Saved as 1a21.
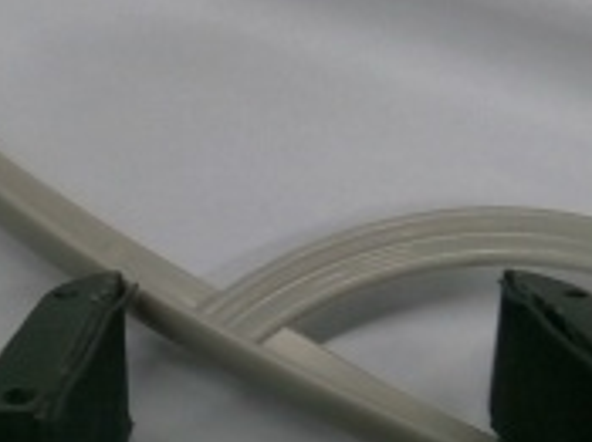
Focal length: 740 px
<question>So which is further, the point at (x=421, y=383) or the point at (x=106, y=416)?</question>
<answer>point at (x=421, y=383)</answer>
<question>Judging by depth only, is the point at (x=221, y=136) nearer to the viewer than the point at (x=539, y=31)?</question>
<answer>yes</answer>
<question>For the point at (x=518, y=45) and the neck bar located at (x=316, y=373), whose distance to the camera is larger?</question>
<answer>point at (x=518, y=45)</answer>
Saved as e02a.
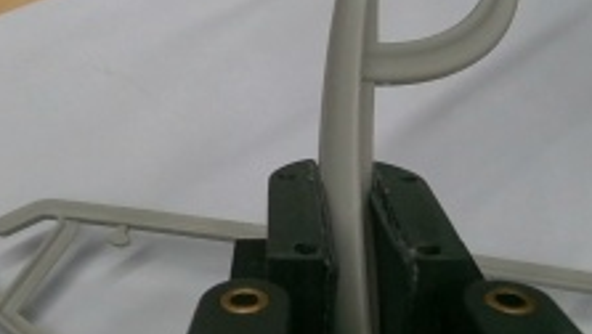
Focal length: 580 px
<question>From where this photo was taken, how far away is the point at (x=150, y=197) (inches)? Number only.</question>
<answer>12</answer>
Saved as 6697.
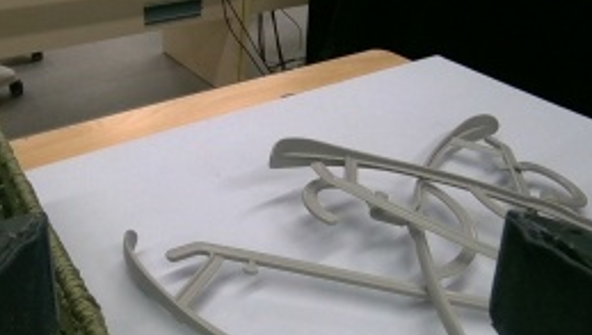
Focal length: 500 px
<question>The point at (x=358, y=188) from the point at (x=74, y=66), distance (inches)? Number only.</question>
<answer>77</answer>
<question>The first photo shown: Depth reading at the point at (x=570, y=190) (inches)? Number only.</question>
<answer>5</answer>
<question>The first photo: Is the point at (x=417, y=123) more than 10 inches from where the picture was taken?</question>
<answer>no</answer>
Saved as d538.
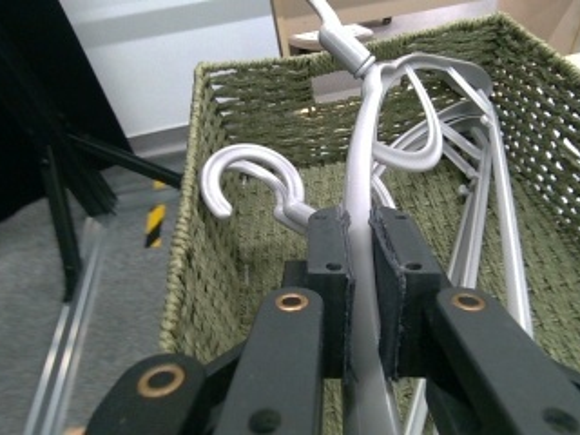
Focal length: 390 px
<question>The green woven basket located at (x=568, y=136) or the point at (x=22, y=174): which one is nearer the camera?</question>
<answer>green woven basket located at (x=568, y=136)</answer>
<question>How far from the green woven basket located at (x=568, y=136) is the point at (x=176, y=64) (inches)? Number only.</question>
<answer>52</answer>
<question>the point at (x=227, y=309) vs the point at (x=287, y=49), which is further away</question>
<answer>point at (x=287, y=49)</answer>
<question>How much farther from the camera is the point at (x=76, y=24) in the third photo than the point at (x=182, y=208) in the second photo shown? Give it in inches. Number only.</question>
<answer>44</answer>
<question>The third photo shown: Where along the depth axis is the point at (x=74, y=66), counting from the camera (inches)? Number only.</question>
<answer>80</answer>
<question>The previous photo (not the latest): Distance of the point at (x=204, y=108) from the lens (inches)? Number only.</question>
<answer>24</answer>
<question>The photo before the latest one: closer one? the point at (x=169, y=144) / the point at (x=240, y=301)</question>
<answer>point at (x=240, y=301)</answer>
